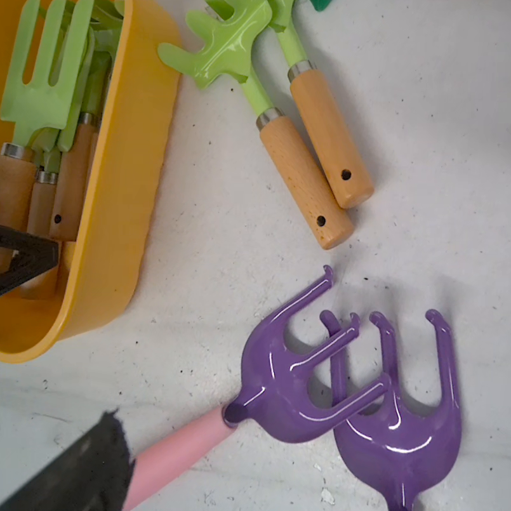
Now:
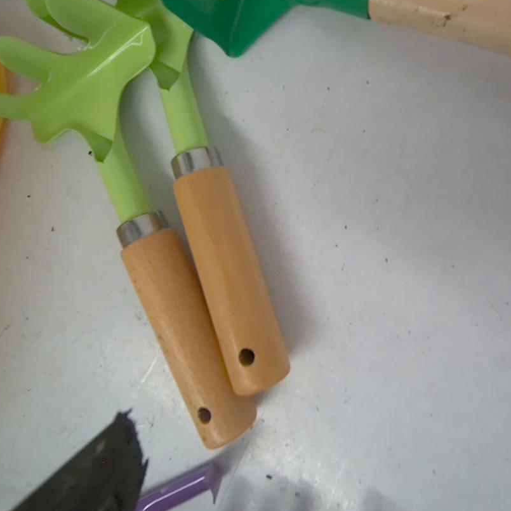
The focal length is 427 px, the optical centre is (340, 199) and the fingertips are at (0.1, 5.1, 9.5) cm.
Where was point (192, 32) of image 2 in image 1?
[294, 0]
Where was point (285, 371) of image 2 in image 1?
[371, 191]
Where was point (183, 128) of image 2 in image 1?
[293, 52]
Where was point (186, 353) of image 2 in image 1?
[306, 183]
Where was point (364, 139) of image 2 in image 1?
[408, 42]
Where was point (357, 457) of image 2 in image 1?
[426, 252]
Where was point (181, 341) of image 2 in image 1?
[302, 176]
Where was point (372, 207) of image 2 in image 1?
[419, 84]
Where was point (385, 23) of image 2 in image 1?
out of view
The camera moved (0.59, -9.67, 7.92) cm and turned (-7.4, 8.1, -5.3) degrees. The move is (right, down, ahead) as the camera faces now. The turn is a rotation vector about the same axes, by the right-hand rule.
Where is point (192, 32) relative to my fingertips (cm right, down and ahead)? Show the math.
Same point in image 1: (294, 0)
Lens distortion: small, but non-square pixels can throw off triangulation
Estimated depth ≈ 17.5 cm
Right of the camera ≈ -6.0 cm
Down from the camera ≈ -6.4 cm
Offset = (right, down, depth) - fingertips = (-6.0, -6.4, 17.5) - (0.1, 5.1, 9.5) = (-6.1, -11.5, 8.0) cm
Would the fingertips close on that exact spot? no
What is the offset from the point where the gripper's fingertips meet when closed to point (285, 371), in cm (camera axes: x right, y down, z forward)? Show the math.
Same point in image 1: (371, 191)
Lens distortion: small
Without the rotation = (371, 191) rotated by (7.4, -8.1, 5.3) degrees = (314, 136)
Parallax in y = 136 - 371 = -235 px
Pixels from centre = 136 - 199 = -63 px
Depth = (focal length · move down - pixels from centre · move ahead) / parallax = (427 · (-9.67) - (-63) · 7.92) / (-235) = (-4129.09 - (-498.96)) / (-235) = -3630.13 / (-235) = 15.4 cm
Right of the camera ≈ -2.0 cm
Down from the camera ≈ 5.8 cm
Offset = (right, down, depth) - fingertips = (-2.0, 5.8, 15.4) - (0.1, 5.1, 9.5) = (-2.1, 0.7, 5.9) cm
Would the fingertips close on that exact spot? no
